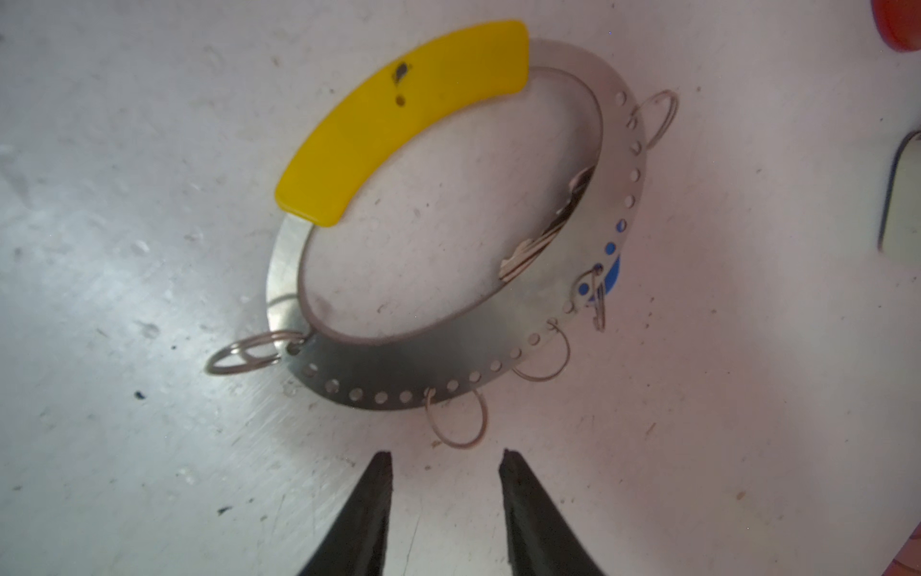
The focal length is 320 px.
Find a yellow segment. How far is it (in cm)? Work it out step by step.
Pixel: (397, 124)
Opposite edges: (278, 204), (525, 26)
Size in pixels = √((525 − 278)² + (204 − 26)²) = 304 px
Physical size ≈ 8.4 cm
Depth = focal length × physical size ÷ size in pixels = 320 × 8.4 ÷ 304 = 8.8 cm
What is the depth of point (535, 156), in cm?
11.0
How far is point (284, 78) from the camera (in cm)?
8.3
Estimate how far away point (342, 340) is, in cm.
10.1
